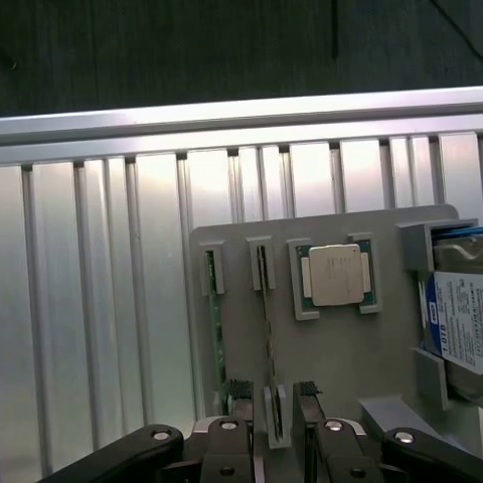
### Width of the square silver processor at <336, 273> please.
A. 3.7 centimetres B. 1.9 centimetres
A. 3.7 centimetres

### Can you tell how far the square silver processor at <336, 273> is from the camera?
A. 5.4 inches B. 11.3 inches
B. 11.3 inches

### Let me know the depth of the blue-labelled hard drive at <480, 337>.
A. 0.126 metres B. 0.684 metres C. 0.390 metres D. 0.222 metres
D. 0.222 metres

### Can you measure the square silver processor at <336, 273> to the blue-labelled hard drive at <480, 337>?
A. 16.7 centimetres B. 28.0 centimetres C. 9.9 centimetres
C. 9.9 centimetres

